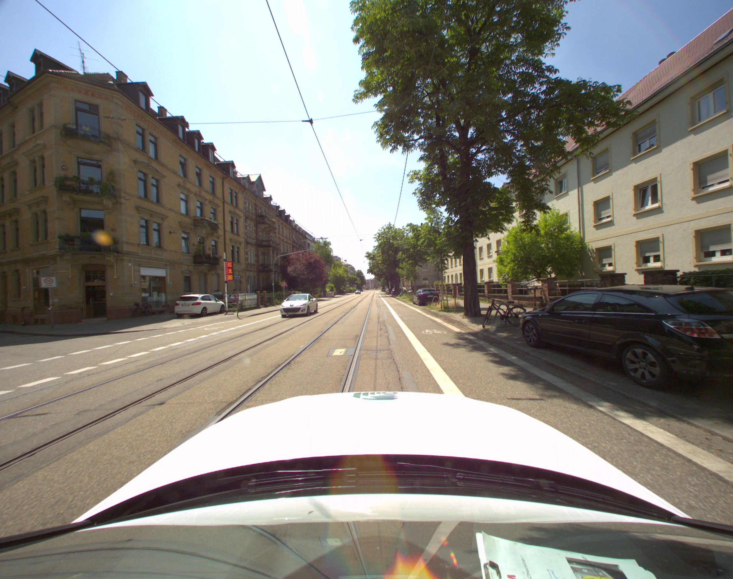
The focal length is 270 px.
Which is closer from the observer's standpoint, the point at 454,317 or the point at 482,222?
the point at 482,222

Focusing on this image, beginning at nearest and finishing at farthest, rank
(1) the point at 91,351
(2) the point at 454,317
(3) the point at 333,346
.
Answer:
(3) the point at 333,346 → (1) the point at 91,351 → (2) the point at 454,317

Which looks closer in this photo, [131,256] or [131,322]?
[131,322]

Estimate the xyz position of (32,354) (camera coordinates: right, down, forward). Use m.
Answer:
(-9.40, 1.83, 7.60)

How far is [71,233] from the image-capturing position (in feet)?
55.3

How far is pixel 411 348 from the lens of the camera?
6.60 metres

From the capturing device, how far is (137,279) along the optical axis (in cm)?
2017

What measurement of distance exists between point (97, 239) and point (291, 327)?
17.0 m

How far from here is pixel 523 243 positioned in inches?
762

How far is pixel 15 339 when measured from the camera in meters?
11.4

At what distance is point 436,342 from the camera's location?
713cm

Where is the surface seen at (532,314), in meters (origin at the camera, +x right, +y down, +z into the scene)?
(3.74, 0.62, 6.40)

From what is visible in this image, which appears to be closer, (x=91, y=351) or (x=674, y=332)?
(x=674, y=332)

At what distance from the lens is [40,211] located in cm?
1831

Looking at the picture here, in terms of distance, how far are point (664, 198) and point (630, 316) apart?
1497cm

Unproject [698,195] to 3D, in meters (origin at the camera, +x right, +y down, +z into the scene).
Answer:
(14.40, -4.00, 12.08)

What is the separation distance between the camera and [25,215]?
753 inches

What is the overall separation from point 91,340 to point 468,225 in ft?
49.2

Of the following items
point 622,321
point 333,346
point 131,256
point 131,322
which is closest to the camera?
point 622,321

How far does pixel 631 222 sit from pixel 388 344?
17.1 meters

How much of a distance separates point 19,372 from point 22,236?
23.3 meters

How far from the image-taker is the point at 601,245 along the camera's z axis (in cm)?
1738

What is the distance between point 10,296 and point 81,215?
10079 millimetres
